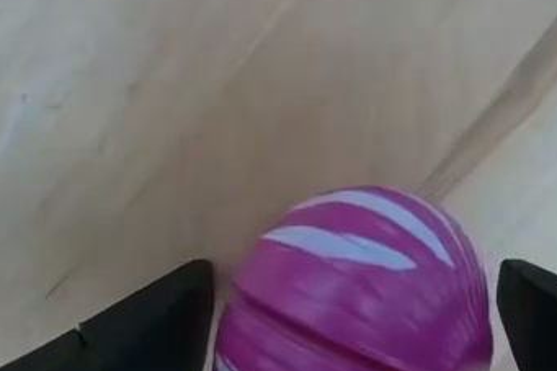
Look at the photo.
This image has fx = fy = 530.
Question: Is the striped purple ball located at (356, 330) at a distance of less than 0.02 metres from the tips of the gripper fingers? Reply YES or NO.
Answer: NO

